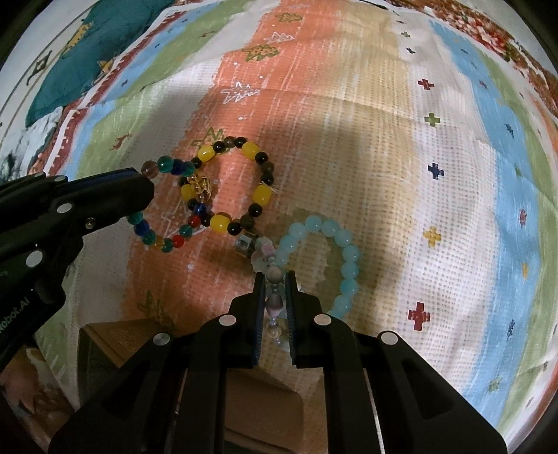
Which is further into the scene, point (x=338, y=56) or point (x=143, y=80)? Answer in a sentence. Between point (x=338, y=56) and point (x=143, y=80), the greater distance from the camera belongs to point (x=143, y=80).
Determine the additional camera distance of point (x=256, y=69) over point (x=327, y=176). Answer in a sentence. From the viewpoint, point (x=256, y=69) is farther than point (x=327, y=176) by approximately 3.6 cm.
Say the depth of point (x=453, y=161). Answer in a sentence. The distance from the camera to point (x=453, y=161) comes out to 13.4 cm.
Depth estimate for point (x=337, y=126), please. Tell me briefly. The z-distance from the camera to point (x=337, y=126) is 15.8 cm.
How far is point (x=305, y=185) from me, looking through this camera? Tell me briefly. Along the camera's viewing axis, point (x=305, y=185) is 14.9 cm out.
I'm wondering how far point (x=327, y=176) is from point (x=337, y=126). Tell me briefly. Between point (x=337, y=126) and point (x=327, y=176), the distance is 4.9 cm.
